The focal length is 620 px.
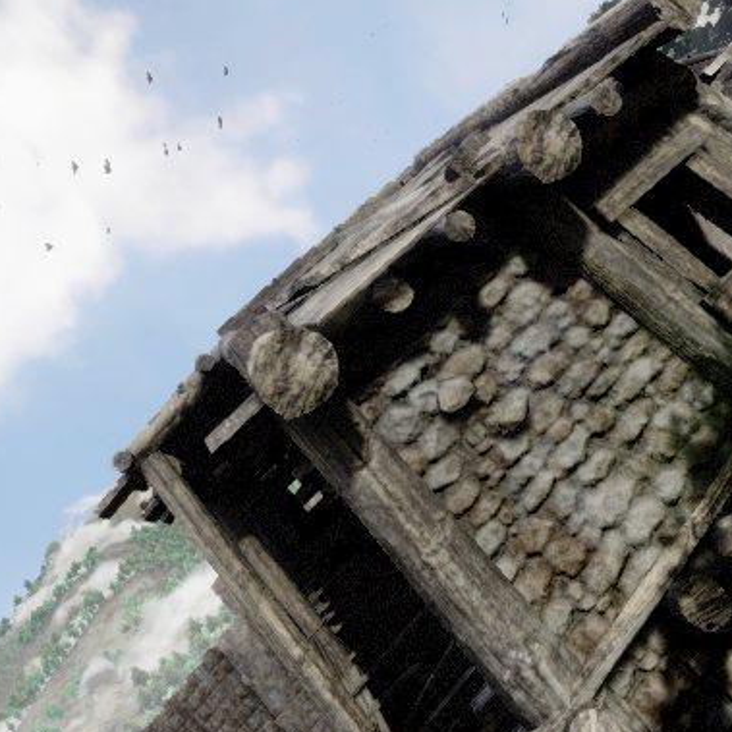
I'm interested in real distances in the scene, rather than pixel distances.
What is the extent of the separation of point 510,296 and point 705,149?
2.50 m

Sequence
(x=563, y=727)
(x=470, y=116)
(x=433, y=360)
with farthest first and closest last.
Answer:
1. (x=470, y=116)
2. (x=433, y=360)
3. (x=563, y=727)

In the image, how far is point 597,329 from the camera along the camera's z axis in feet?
15.7

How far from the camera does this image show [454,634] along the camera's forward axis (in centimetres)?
415

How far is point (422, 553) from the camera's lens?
4203 mm

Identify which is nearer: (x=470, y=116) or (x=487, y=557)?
(x=487, y=557)

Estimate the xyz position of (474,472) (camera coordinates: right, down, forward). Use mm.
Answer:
(800, 759, 4492)

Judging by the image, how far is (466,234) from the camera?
14.5 ft

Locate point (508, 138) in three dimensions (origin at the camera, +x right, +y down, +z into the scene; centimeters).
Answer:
(111, -176, 457)

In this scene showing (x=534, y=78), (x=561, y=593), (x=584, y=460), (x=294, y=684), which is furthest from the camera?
(x=294, y=684)

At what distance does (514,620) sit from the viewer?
4006mm

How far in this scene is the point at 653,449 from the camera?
440 cm

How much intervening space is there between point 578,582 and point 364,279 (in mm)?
2581

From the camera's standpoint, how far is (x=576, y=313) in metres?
4.84

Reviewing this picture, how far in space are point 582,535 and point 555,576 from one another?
0.33 metres

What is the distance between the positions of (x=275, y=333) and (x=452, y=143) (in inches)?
252

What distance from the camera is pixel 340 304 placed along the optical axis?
4409 mm

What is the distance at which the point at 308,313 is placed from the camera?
17.4ft

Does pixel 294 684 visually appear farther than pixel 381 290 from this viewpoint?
Yes

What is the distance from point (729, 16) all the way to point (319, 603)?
67547mm

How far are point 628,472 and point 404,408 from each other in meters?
1.70

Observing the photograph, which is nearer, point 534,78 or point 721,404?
point 721,404

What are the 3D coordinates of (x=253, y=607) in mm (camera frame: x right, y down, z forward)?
(-1516, 3334, 9072)
